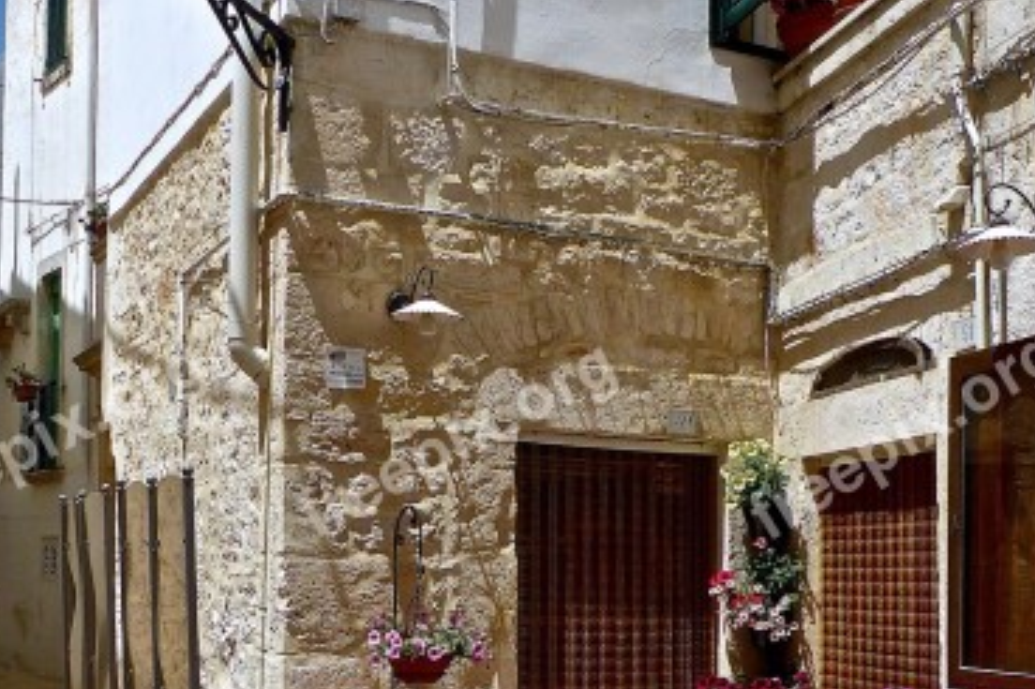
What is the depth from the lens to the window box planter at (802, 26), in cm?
573.4
